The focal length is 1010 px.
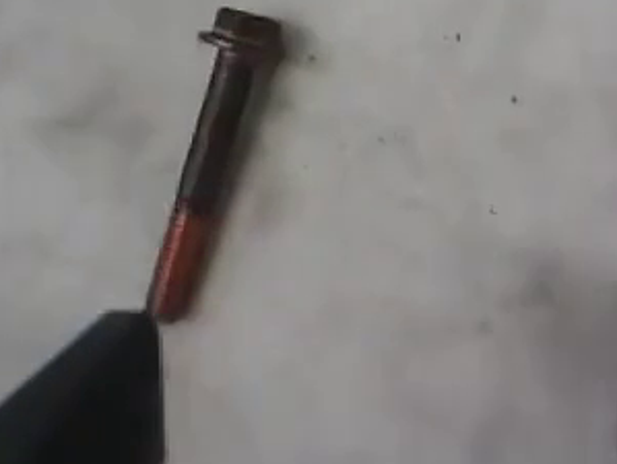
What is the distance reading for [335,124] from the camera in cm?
23.7

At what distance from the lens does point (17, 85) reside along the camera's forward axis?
269 mm

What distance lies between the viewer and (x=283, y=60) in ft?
0.795

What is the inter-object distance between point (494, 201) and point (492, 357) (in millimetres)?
34

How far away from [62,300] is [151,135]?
0.046m

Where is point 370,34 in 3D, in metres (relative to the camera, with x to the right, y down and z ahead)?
(0.014, -0.047, 0.235)

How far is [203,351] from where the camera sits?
248 millimetres

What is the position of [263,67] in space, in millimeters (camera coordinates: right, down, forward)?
(-11, -39, 241)

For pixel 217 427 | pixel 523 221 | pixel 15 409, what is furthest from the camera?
pixel 217 427

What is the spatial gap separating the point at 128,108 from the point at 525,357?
115 mm

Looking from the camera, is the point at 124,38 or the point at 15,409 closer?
the point at 15,409

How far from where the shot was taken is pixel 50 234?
0.264 metres

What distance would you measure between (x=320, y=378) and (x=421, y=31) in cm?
8.3

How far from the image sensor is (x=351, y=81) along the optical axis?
0.236m

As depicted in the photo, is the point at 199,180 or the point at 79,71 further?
the point at 79,71

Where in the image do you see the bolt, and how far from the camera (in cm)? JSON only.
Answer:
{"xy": [215, 157], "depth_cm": 23.9}

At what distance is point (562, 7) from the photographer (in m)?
0.218

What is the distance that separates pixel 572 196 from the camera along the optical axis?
0.217 meters
